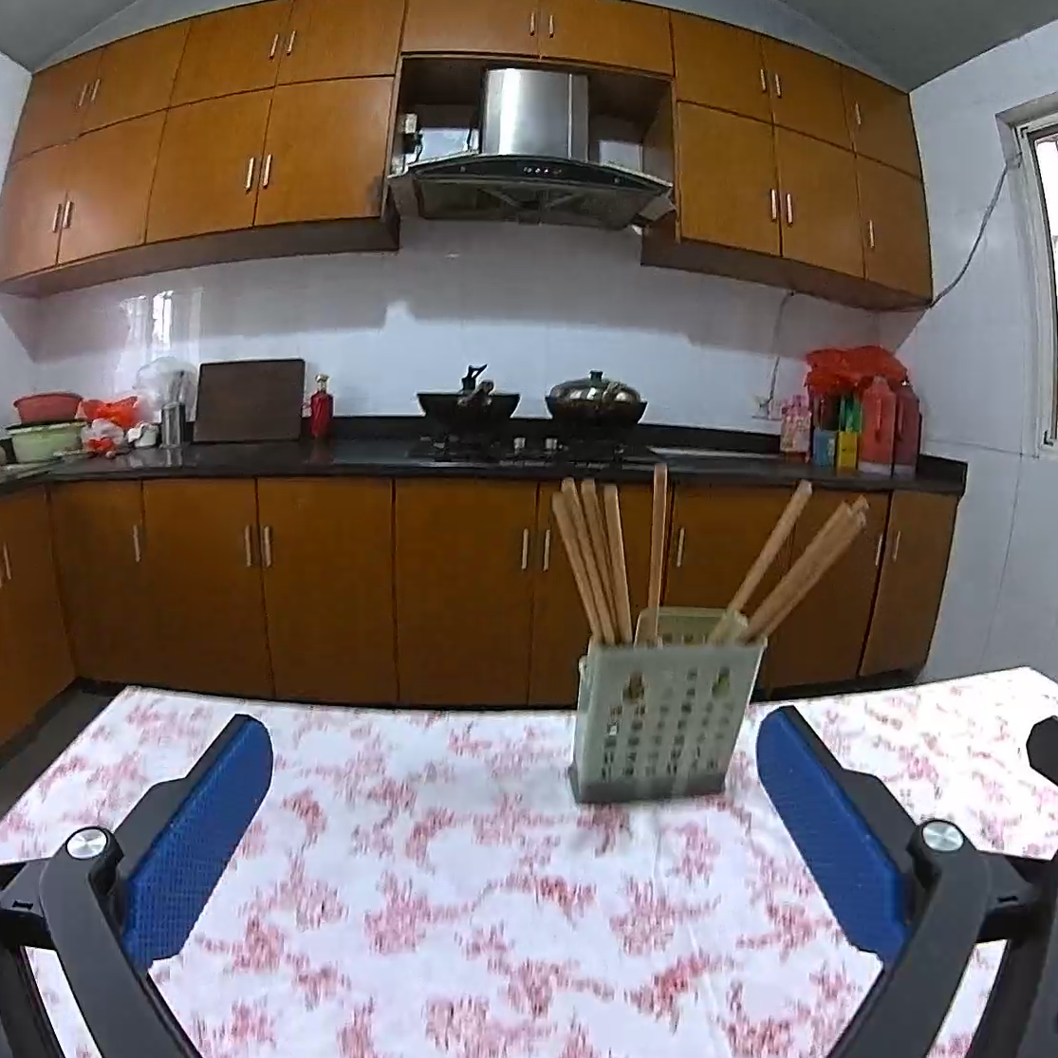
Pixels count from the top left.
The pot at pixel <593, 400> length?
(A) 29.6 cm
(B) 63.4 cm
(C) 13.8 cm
(A) 29.6 cm
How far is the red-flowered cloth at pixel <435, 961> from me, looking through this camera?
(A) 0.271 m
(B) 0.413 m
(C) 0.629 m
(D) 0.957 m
(A) 0.271 m
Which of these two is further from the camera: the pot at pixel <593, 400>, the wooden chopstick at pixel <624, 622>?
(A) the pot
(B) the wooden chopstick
(A) the pot
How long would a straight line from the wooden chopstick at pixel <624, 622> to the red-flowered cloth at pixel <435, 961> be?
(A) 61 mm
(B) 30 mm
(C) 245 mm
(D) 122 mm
(C) 245 mm
